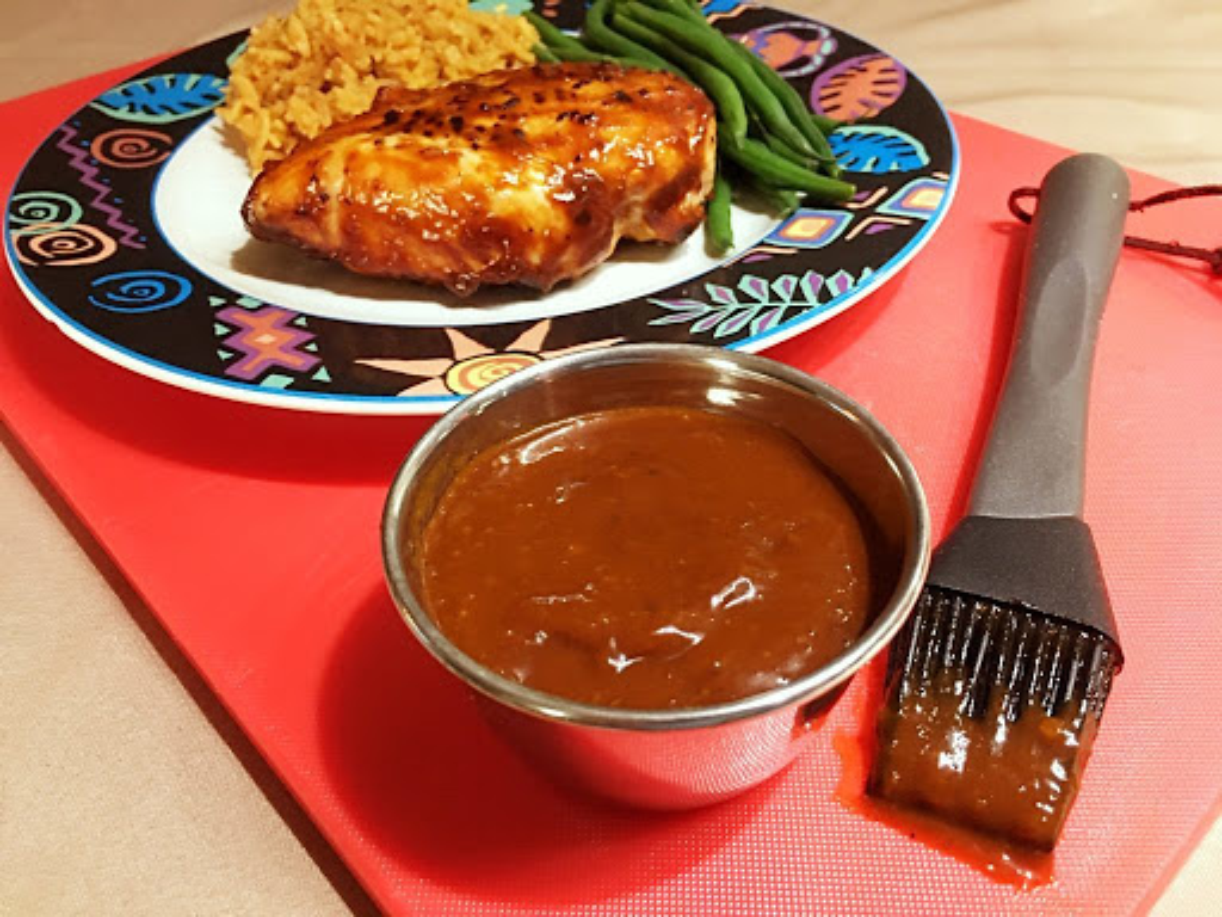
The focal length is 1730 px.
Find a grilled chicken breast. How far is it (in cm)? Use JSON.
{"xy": [497, 175], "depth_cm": 48.7}
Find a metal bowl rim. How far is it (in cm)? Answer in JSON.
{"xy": [683, 712], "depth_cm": 32.3}
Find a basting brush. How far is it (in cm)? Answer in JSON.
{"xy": [1017, 562], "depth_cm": 37.9}
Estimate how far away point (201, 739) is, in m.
0.401
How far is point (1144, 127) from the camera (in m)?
0.667
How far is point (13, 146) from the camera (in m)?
0.640
